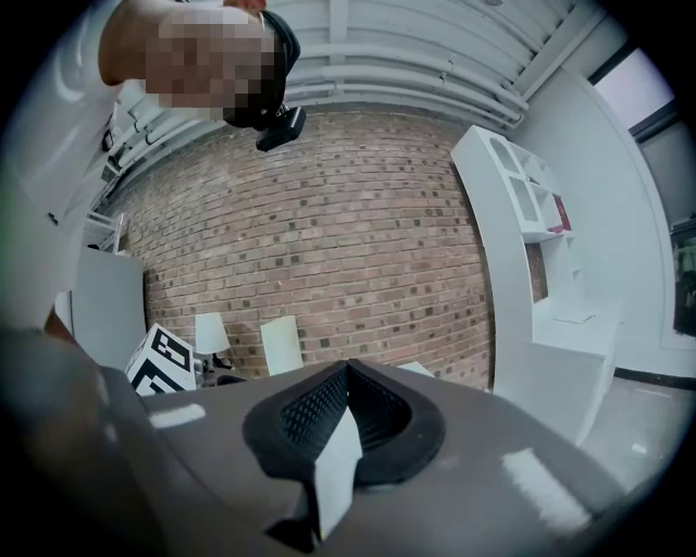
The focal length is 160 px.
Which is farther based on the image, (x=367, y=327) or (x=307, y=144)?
(x=307, y=144)

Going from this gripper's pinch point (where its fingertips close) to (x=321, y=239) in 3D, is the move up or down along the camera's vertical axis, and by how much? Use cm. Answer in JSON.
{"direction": "up", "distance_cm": 23.9}

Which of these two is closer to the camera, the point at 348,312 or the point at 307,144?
the point at 348,312

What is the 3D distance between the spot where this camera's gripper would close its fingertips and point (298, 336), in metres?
0.696

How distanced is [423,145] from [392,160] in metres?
0.323

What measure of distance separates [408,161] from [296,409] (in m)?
1.177

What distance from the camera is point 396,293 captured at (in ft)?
2.535

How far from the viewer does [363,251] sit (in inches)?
30.68

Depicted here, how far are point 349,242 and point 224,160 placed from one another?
39.88 inches

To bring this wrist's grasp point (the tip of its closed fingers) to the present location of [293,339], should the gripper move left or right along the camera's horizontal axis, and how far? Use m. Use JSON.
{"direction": "left", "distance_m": 0.217}

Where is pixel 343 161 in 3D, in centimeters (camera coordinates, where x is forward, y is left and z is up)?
(82.2, 2.8, 66.7)

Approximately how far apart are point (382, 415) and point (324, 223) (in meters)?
0.800

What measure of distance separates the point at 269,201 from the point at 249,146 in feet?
1.680

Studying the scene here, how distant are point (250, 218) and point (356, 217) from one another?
1.812 ft

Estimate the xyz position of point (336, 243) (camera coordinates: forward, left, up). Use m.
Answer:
(0.775, 0.055, 0.170)

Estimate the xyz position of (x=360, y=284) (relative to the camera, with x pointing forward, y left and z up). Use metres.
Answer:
(0.765, -0.059, -0.028)

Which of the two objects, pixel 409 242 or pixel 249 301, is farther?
pixel 409 242

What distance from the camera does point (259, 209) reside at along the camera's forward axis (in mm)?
768

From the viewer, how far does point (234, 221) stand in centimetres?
75.5

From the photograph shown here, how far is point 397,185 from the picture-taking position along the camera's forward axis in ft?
2.715

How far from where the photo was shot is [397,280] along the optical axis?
77.8 centimetres

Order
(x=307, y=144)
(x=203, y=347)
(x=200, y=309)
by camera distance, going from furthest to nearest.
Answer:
(x=307, y=144)
(x=200, y=309)
(x=203, y=347)

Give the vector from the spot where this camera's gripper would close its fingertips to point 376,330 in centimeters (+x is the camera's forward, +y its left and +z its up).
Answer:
(64.5, -14.3, -19.2)

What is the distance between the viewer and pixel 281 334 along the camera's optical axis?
0.515 m

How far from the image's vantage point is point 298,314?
2.414 ft

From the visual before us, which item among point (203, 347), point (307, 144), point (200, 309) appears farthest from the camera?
point (307, 144)

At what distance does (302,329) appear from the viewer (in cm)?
73.1
